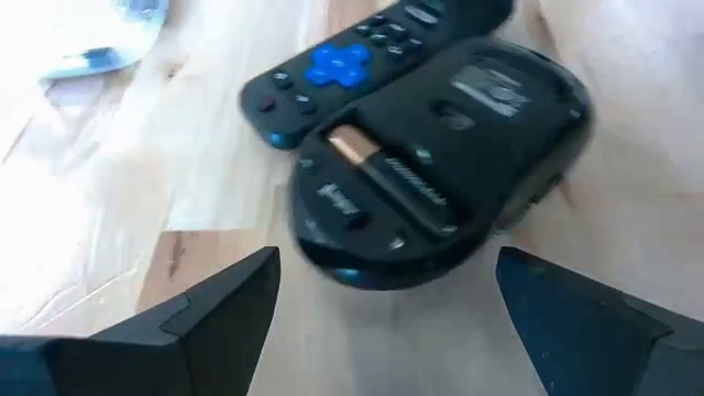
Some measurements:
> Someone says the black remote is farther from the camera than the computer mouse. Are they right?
yes
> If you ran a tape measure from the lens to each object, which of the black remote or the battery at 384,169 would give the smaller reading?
the battery
